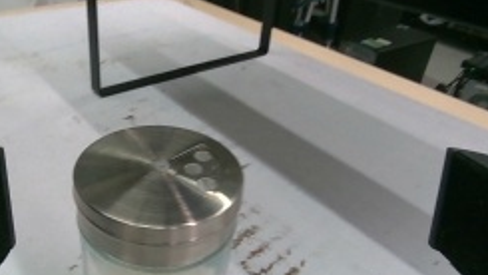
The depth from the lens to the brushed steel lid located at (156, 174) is 12.2 cm.
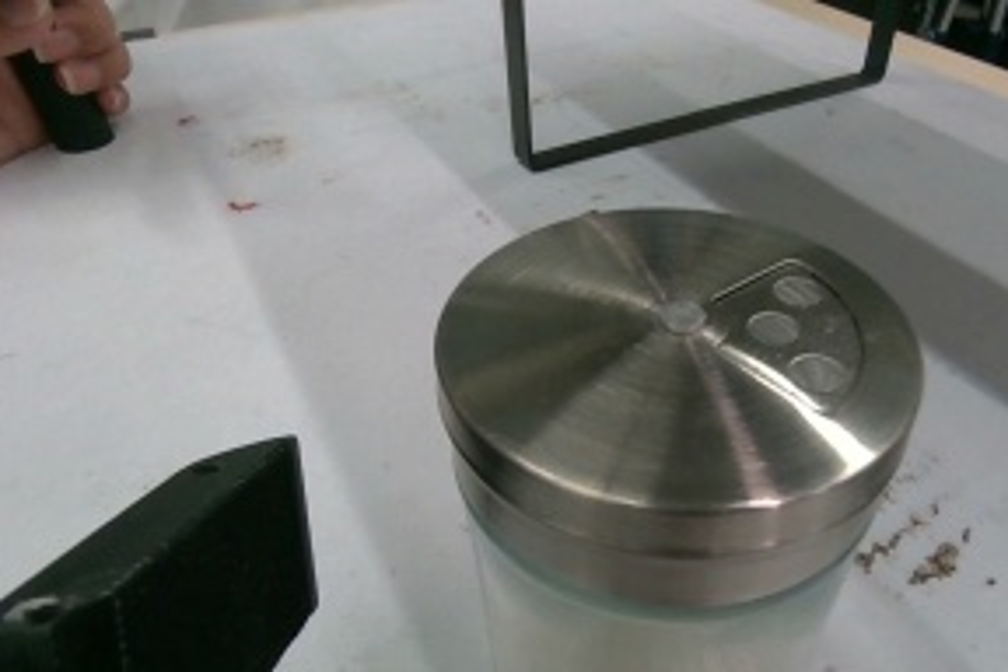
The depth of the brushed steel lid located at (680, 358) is 7.3 cm.
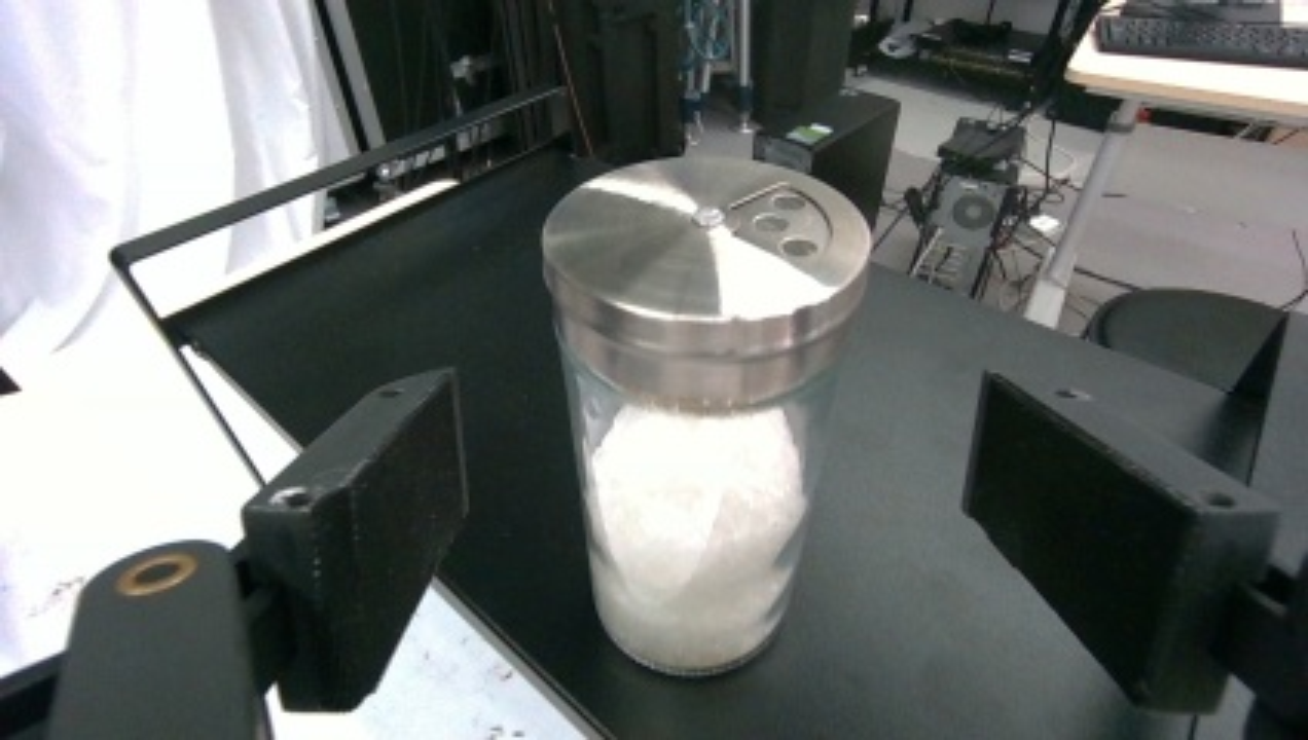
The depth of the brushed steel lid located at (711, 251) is 9.6 cm.
